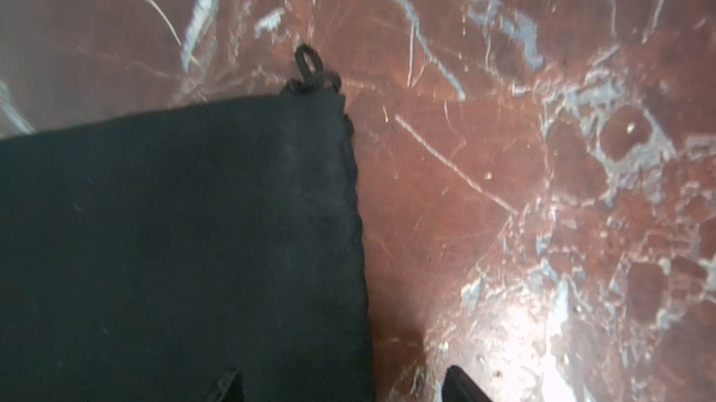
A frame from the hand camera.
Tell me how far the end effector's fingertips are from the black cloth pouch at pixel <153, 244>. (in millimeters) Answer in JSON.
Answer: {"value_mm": 97}
